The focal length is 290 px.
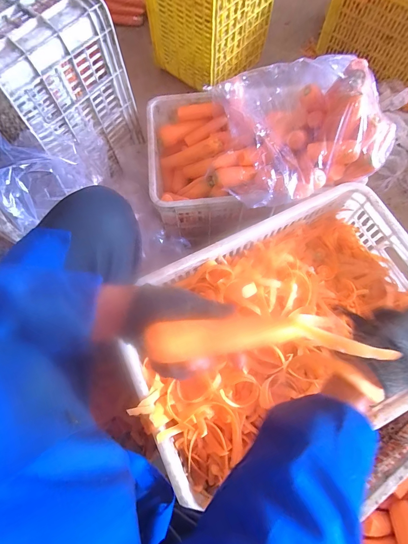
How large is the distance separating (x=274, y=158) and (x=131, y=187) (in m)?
0.422

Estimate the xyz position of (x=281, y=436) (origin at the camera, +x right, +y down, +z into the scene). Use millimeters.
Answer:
(79, 168, 295)

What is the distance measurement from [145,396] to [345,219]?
2.025ft

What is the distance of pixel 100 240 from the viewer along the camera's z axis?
16.88 inches

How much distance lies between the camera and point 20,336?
0.293 metres

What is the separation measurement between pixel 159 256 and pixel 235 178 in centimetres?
28.0

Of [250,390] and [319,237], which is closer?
[250,390]

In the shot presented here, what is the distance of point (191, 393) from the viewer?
20.63 inches

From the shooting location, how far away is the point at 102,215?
439mm

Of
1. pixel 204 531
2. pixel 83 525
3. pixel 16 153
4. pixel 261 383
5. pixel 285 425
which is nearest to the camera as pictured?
pixel 83 525

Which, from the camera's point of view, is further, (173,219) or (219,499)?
(173,219)

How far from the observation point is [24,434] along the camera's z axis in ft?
0.716

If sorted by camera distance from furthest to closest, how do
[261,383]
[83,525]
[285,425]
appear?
[261,383] → [285,425] → [83,525]

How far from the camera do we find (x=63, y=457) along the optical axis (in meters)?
0.230

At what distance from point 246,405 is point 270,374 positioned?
2.88 inches

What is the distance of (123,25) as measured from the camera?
129.4 cm

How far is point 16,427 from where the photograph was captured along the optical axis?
217mm

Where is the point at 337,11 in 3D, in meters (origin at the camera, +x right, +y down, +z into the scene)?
(0.512, -0.998, 1.111)

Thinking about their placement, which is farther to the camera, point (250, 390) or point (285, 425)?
point (250, 390)

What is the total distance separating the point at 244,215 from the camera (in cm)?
78.3

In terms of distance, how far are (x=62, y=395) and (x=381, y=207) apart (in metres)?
0.674

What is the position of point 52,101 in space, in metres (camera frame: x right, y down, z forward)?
(-0.321, -0.360, 0.613)

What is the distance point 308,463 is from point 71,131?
0.758 metres
